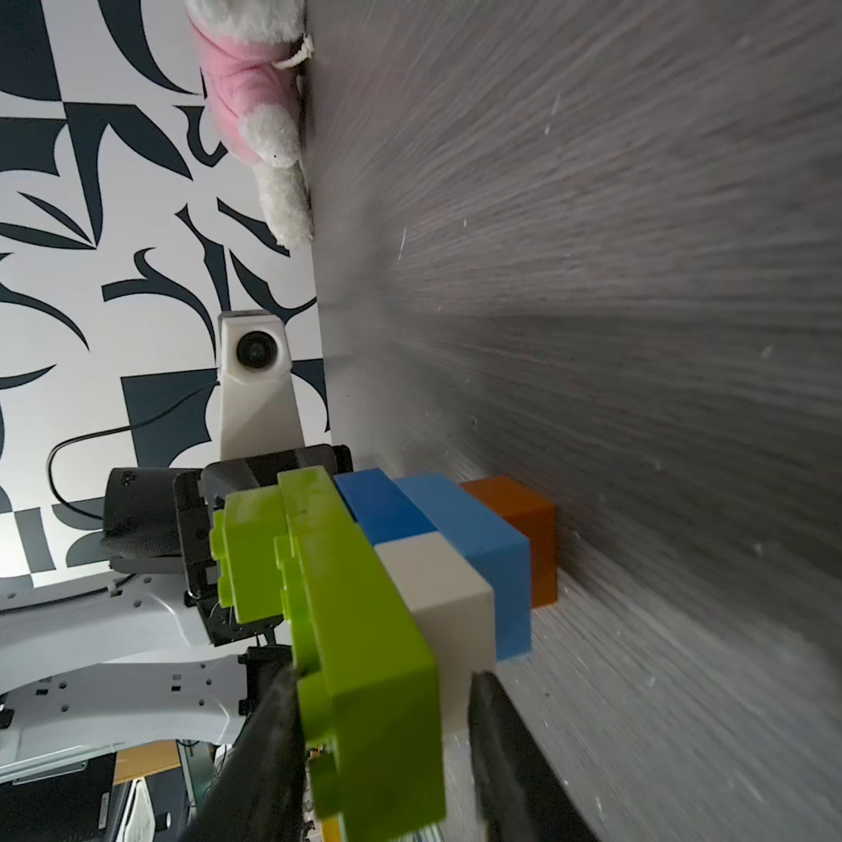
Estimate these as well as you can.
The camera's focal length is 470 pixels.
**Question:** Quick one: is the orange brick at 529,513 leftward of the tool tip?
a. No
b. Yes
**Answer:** a

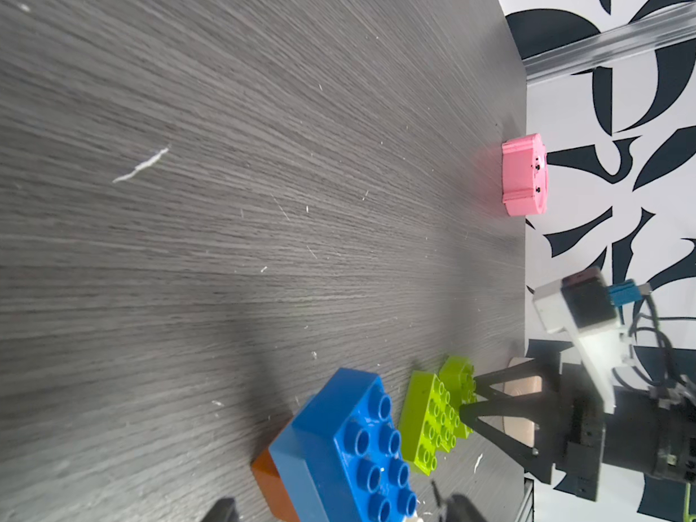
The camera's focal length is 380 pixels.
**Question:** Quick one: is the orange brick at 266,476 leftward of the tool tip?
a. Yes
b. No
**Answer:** a

